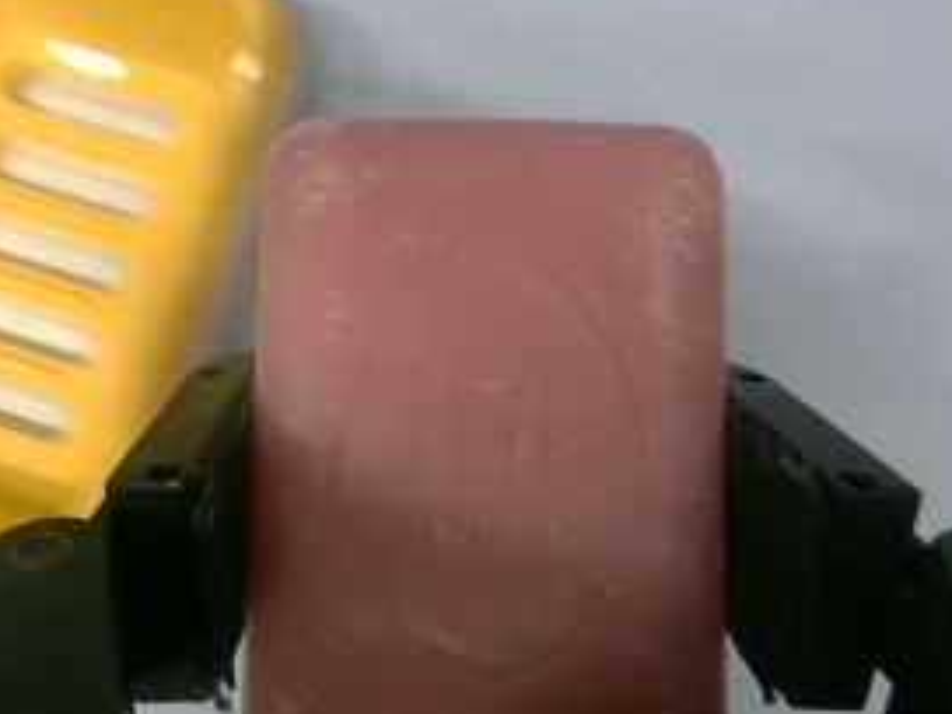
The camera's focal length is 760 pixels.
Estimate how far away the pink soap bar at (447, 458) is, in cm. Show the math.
Real size ~ 4.5 cm
Opposite edges: (257, 458), (722, 458)
Apparent size = 722 - 257 = 465 px
Depth = focal length * real size / apparent size = 760 * 4.5 / 465 = 7.4 cm
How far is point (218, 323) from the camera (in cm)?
15.7
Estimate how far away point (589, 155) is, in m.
0.072
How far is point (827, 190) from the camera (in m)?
0.171
